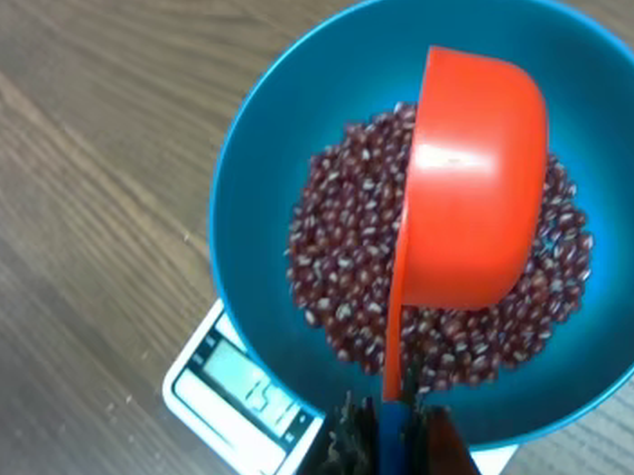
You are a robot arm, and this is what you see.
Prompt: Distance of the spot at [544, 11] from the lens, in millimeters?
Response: I'd estimate 203 mm.

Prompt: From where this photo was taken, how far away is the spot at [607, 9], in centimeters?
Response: 30.3 cm from the camera.

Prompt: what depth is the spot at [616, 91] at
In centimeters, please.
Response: 20.0 cm.

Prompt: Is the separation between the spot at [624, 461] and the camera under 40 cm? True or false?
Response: true

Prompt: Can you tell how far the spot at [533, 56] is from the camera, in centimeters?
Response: That's 22.5 cm.

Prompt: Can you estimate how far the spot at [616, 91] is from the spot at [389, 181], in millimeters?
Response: ~97 mm

